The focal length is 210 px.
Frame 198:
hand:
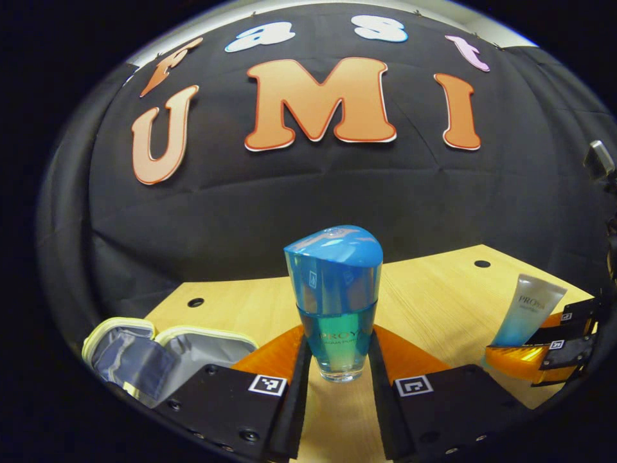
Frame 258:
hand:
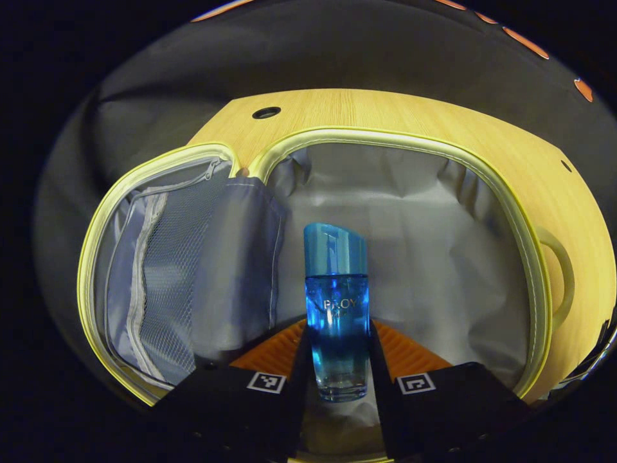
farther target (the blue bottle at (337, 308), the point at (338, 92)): the point at (338, 92)
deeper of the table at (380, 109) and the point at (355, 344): the table at (380, 109)
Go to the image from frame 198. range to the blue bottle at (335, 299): 8.5 cm
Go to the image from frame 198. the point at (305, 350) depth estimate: 10.2 cm
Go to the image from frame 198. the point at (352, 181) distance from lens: 50.1 cm
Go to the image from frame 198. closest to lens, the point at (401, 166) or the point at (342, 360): the point at (342, 360)
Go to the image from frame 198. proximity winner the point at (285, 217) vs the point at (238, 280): the point at (285, 217)
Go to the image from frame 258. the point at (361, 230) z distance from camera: 18.6 cm
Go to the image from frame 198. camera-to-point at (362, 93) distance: 40.3 cm
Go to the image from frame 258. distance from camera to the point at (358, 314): 11.3 cm
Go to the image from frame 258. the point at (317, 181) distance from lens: 20.6 cm
